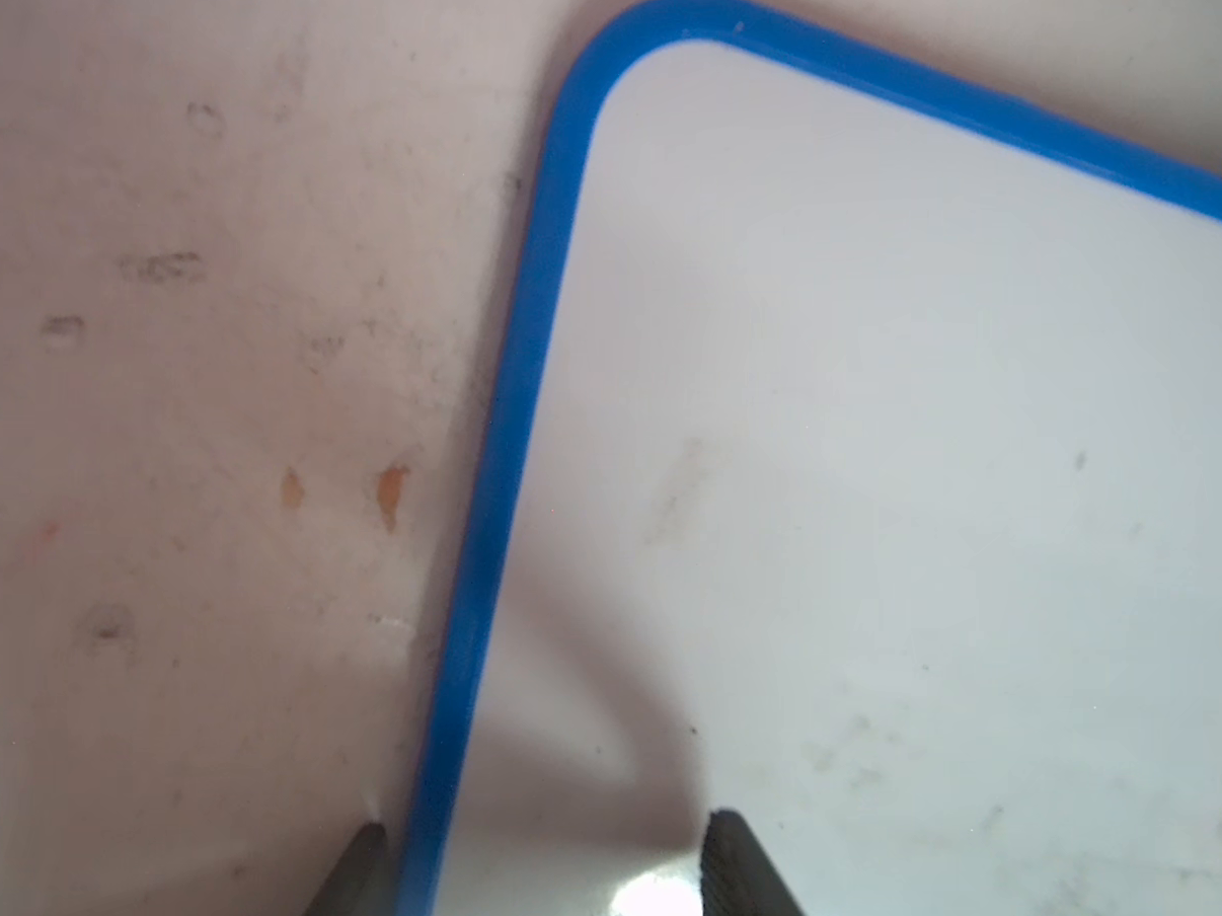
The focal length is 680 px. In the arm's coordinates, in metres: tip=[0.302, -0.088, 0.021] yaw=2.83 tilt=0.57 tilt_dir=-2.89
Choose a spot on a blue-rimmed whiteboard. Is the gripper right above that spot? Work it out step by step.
Blue-rimmed whiteboard: at (991, 521)
Spot straight below the gripper: (495, 830)
Gap right in the picture ≈ 0.071 m
Gap up in the picture ≈ 0.043 m
Picture right, in the arm's axes = (cos(yaw), sin(yaw)) = (cos(2.83), sin(2.83)) = (-0.952, 0.307)
Picture up, in the arm's axes = (-sin(yaw), cos(yaw)) = (-0.307, -0.952)
Move = gap right · picture right + gap up · picture up = 0.071 · (-0.952, 0.307) + 0.043 · (-0.307, -0.952) = (-0.081, -0.019) m
Goal = tip + move = (0.302, -0.088) + (-0.081, -0.019) = (0.221, -0.107) m
Length of the move = √((-0.081)² + (-0.019)²) = 0.083 m
Lined up (within 0.02 m)? 0.083 ≥ 0.02, so no
